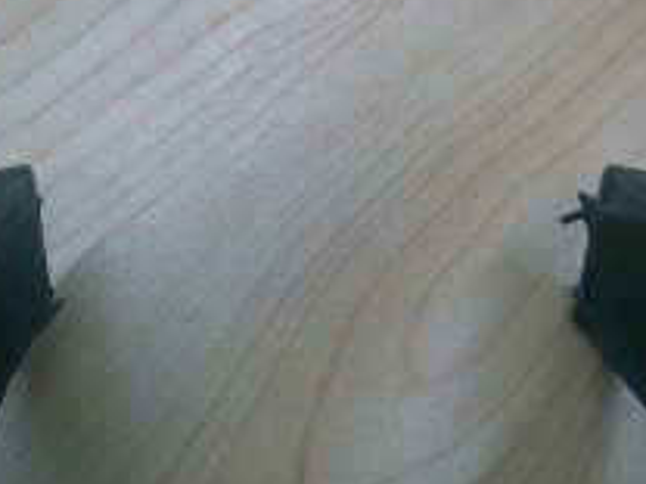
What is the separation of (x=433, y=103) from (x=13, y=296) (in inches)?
2.97

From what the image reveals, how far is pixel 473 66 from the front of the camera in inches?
4.83

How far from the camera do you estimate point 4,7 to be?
0.120 m

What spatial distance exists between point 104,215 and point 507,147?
6.8 cm

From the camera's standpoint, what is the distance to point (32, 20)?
0.392ft

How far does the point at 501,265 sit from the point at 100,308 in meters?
0.063

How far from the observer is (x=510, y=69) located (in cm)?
12.3

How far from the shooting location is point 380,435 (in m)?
0.098

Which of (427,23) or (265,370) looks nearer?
(265,370)

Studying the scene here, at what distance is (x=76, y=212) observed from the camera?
0.106 metres

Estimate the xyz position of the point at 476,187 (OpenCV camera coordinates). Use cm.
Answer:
(2.5, -0.9, 11.4)

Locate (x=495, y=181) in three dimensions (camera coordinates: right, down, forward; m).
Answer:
(0.028, -0.010, 0.114)

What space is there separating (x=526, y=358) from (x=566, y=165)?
1.36 inches

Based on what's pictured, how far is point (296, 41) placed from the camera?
0.400ft

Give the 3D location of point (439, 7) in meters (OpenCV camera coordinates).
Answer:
(0.022, -0.044, 0.127)

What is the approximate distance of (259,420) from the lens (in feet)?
0.318

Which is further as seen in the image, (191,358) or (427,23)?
(427,23)

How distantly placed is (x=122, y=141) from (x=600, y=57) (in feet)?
0.285

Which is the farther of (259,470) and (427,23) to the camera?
(427,23)

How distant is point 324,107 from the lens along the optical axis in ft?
0.384

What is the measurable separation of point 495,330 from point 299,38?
6.1 cm
